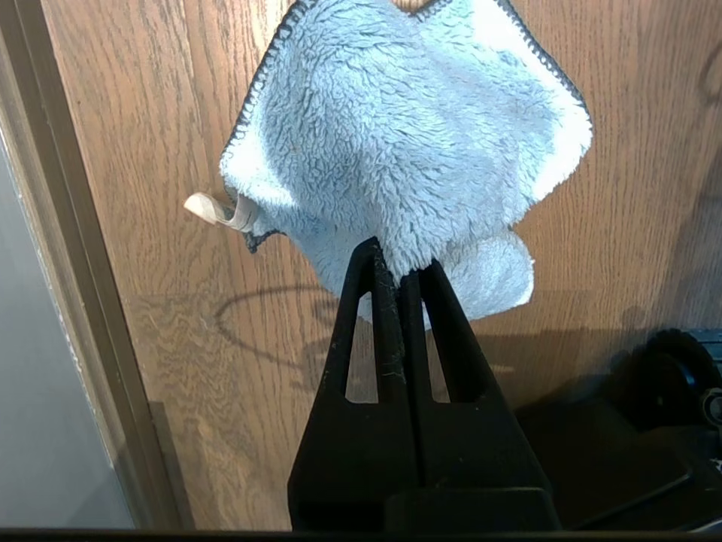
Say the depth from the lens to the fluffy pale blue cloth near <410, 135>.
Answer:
12.4 centimeters
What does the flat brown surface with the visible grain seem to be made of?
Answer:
It seems to be made of wood.
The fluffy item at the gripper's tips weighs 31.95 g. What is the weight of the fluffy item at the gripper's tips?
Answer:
31.95 g
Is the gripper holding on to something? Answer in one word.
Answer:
Yes
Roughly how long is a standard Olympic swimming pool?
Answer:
A standard Olympic swimming pool is 50 metres long.
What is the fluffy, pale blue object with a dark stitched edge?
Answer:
A cloth
